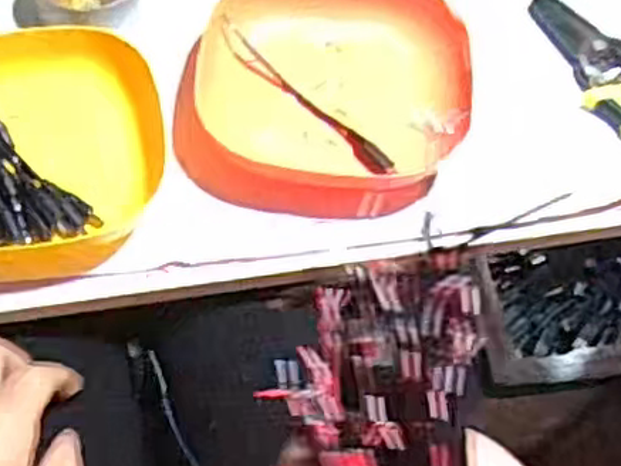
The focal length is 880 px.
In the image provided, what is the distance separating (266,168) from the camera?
47.7 cm

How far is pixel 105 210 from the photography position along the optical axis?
440 millimetres

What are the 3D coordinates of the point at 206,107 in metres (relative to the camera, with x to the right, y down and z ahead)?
(-0.058, -0.068, 0.484)

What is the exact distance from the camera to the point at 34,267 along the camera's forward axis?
420 mm

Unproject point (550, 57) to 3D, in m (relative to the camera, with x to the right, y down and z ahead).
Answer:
(0.126, -0.094, 0.526)

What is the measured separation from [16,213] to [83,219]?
34 mm

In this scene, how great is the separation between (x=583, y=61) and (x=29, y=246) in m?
0.315

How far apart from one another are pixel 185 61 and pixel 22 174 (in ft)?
0.402

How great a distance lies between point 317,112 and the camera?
0.489 metres

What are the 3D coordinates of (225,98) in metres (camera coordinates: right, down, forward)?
(-0.049, -0.073, 0.487)

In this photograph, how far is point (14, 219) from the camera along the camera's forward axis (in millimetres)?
419

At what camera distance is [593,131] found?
0.501 meters

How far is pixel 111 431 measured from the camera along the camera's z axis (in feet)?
1.486

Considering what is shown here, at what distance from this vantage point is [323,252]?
0.448m

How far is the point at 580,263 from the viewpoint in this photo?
0.946 metres
